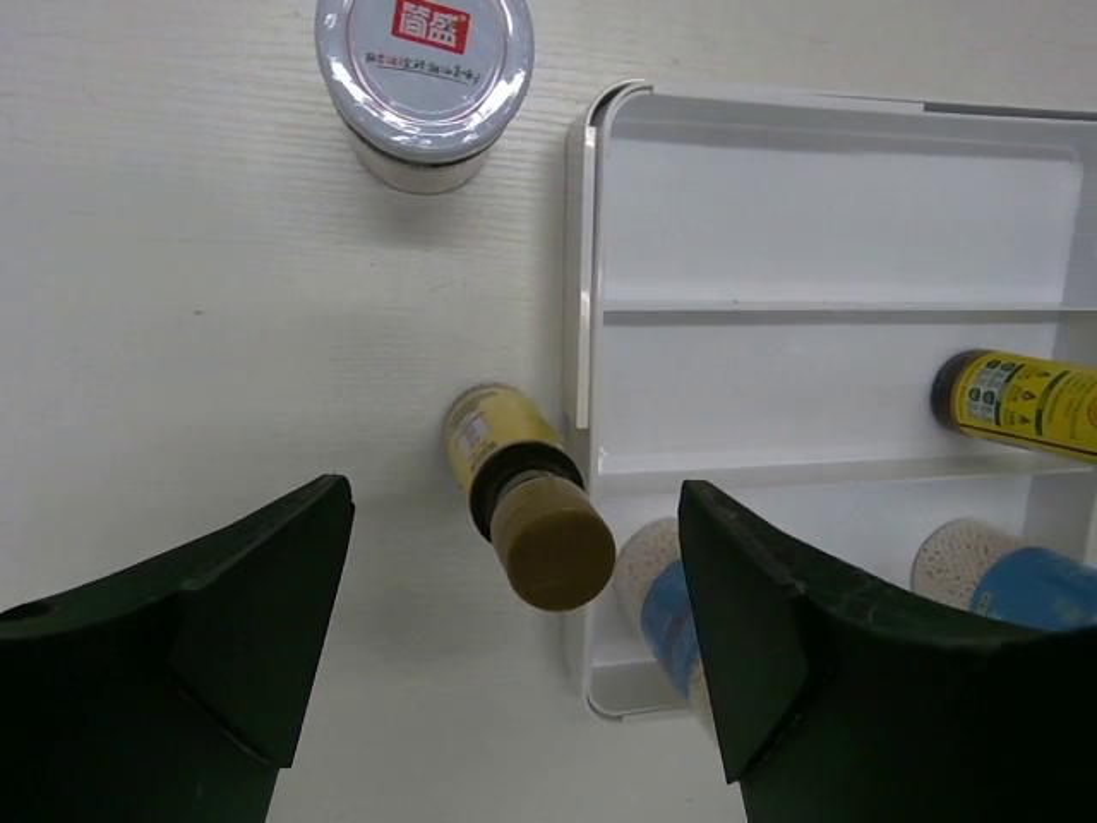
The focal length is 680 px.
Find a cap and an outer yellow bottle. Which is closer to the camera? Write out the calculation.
Cap: pixel (429, 78), depth ≈ 18.8 cm
Outer yellow bottle: pixel (1022, 402), depth ≈ 29.1 cm
Depths: 18.8 < 29.1
Closer to the camera: cap
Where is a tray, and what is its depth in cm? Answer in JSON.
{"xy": [785, 252], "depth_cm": 31.1}
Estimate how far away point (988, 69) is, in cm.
31.8
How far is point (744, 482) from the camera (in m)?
0.33
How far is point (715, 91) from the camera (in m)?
0.25
